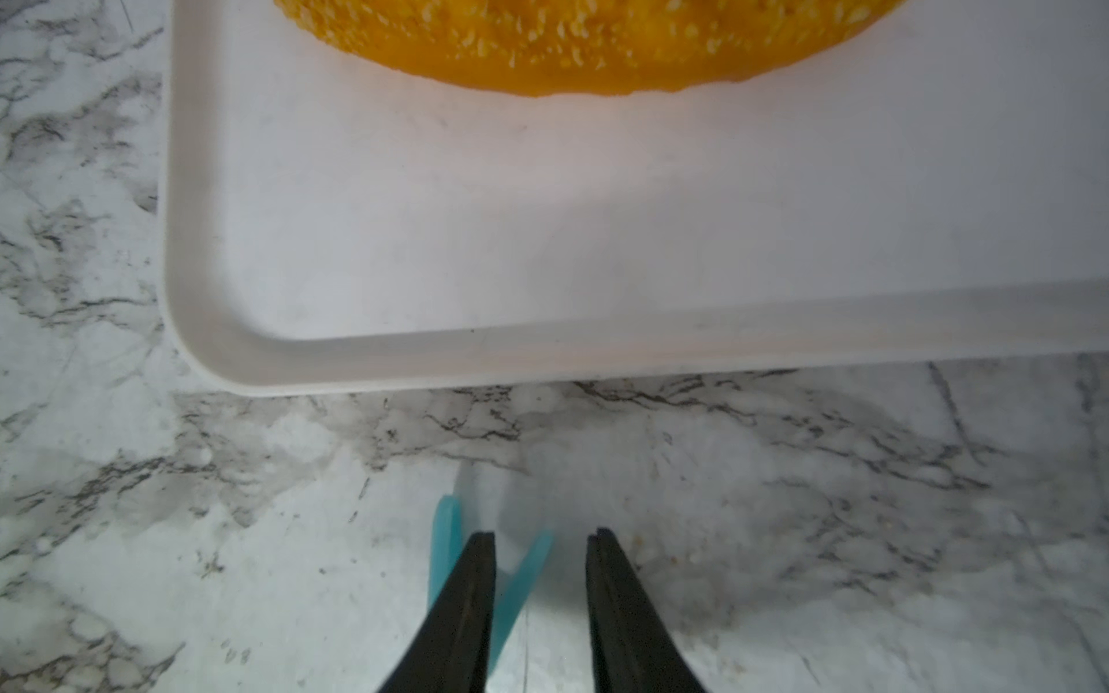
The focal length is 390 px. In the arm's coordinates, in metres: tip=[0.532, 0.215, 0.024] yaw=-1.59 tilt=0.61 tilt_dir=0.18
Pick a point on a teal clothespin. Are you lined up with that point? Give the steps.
Teal clothespin: at (448, 513)
Where the gripper would land if it went straight down: (546, 545)
Gap right in the picture ≈ -0.026 m
Gap up in the picture ≈ 0.007 m
Picture right, in the arm's axes = (cos(yaw), sin(yaw)) = (cos(-1.59), sin(-1.59)) = (-0.019, -1.000)
Picture up, in the arm's axes = (-sin(yaw), cos(yaw)) = (1.000, -0.019)
Move = gap right × picture right + gap up × picture up = -0.026 × (-0.019, -1.000) + 0.007 × (1.000, -0.019) = (0.007, 0.026) m
Target = tip + move = (0.532, 0.215) + (0.007, 0.026) = (0.539, 0.241) m
Distance to move = √(0.007² + 0.026²) = 0.027 m
Lined up (within 0.02 m)? 0.027 ≥ 0.02, so no
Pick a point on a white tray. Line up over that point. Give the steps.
White tray: at (413, 232)
Where the gripper would land if it went straight down: (546, 545)
Gap right in the picture ≈ -0.038 m
Gap up in the picture ≈ 0.080 m
Picture right, in the arm's axes = (cos(yaw), sin(yaw)) = (cos(-1.59), sin(-1.59)) = (-0.019, -1.000)
Picture up, in the arm's axes = (-sin(yaw), cos(yaw)) = (1.000, -0.019)
Move = gap right × picture right + gap up × picture up = -0.038 × (-0.019, -1.000) + 0.080 × (1.000, -0.019) = (0.081, 0.036) m
Target = tip + move = (0.532, 0.215) + (0.081, 0.036) = (0.613, 0.251) m
Distance to move = √(0.081² + 0.036²) = 0.089 m
Lined up already (within 0.02 m)? 0.089 ≥ 0.02, so no
